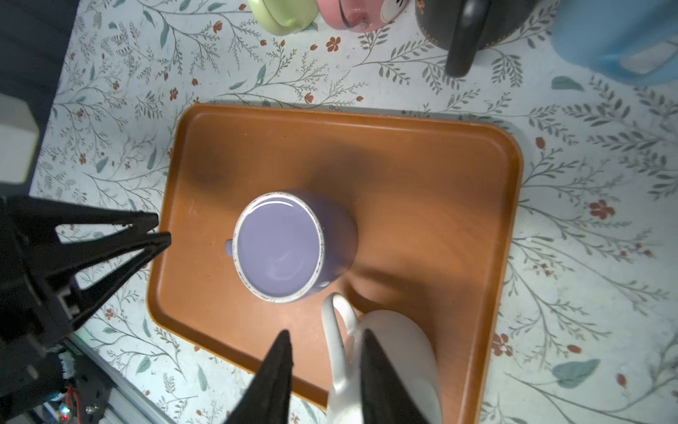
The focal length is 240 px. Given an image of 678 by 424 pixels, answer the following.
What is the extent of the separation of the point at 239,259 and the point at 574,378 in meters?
0.269

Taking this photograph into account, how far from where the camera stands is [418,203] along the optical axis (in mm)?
221

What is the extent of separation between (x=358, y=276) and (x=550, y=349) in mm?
159

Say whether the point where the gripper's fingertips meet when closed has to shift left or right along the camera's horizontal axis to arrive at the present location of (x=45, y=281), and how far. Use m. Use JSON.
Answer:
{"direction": "left", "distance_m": 0.157}

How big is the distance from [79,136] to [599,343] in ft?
2.250

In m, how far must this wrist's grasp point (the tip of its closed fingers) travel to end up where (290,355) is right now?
0.017

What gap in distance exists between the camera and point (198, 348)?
293 millimetres

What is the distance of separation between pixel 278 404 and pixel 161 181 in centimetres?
35.5

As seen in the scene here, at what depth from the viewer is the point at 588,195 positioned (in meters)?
0.186

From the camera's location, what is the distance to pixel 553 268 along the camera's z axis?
19.0 centimetres

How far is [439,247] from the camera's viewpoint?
0.213 meters

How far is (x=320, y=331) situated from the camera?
0.243m

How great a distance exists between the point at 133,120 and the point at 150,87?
54mm

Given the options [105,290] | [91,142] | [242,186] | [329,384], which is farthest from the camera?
[91,142]

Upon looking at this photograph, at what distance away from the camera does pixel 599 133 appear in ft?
0.610

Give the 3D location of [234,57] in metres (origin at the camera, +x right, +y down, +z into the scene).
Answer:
(-0.118, -0.180, 0.304)

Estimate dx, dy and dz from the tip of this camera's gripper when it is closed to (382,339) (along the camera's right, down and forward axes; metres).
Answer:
(0.040, 0.036, 0.070)

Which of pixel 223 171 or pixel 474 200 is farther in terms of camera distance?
pixel 223 171

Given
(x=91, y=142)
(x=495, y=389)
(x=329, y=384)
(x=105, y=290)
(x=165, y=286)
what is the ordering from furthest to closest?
(x=91, y=142) > (x=165, y=286) > (x=329, y=384) > (x=495, y=389) > (x=105, y=290)

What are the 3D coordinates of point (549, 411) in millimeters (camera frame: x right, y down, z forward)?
(174, 149, 185)

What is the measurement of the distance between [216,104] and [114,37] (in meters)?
0.268

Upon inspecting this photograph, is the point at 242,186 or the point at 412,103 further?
the point at 242,186

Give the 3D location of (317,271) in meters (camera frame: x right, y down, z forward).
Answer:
(-0.006, 0.040, 0.159)

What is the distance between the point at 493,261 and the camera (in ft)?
0.651

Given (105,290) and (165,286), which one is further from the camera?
(165,286)

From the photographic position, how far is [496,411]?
7.69 inches

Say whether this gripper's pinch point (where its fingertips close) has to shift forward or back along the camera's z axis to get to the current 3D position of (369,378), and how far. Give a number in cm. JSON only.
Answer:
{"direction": "back", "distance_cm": 2.5}
